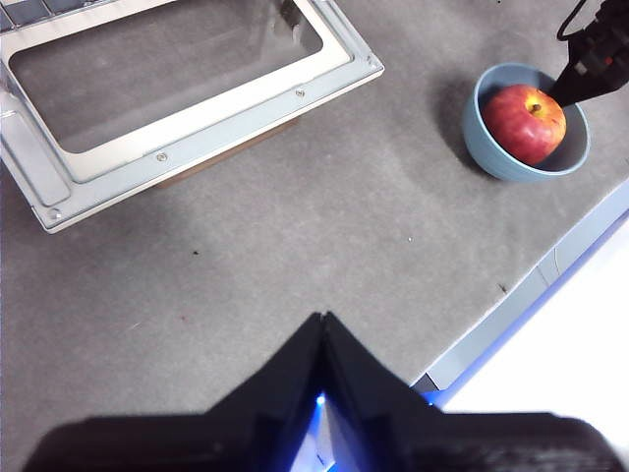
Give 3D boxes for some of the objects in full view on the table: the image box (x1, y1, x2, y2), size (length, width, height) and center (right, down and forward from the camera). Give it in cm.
1. blue bowl: [463, 63, 591, 182], [11.7, 11.2, 5.8], [19.4, -10.1, 43.1] cm

